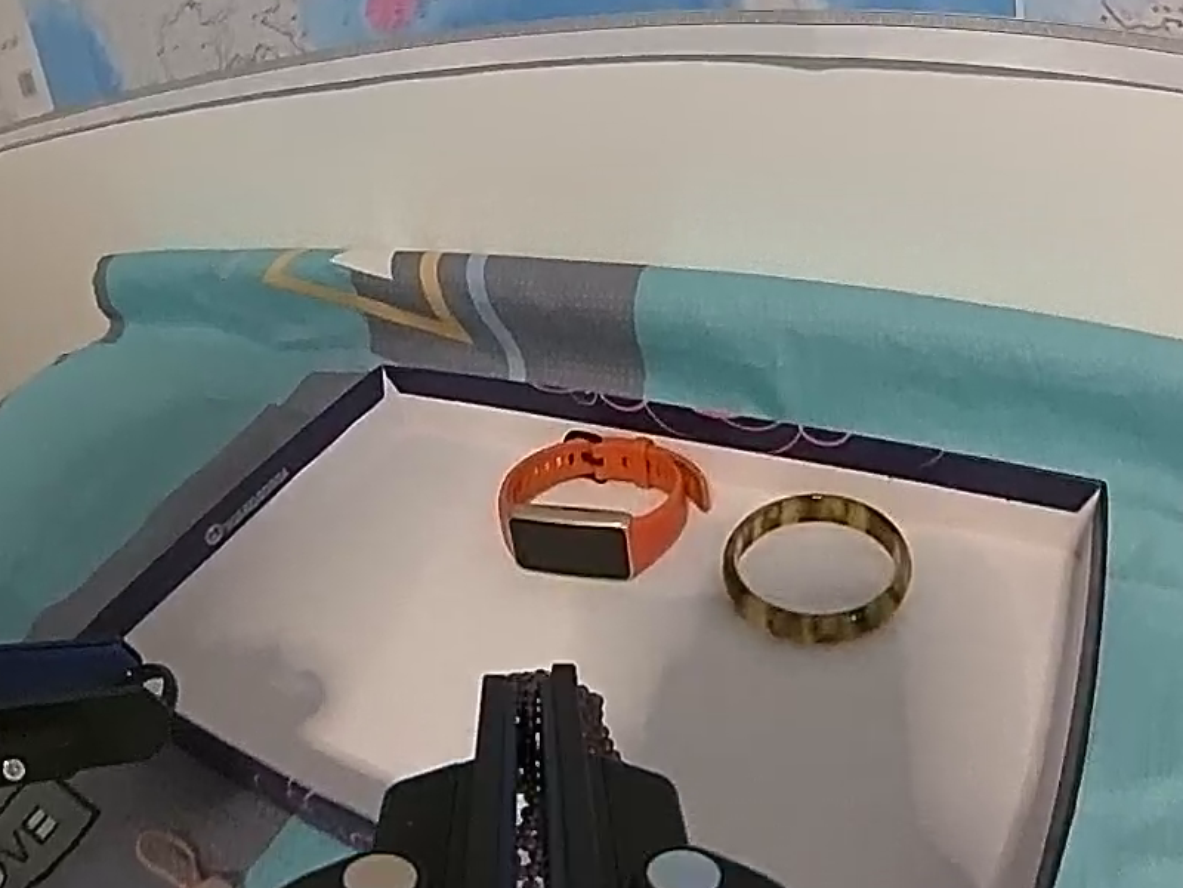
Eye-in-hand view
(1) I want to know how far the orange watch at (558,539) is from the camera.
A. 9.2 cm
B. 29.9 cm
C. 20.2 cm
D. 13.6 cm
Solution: B
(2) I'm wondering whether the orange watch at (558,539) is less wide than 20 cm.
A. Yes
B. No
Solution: A
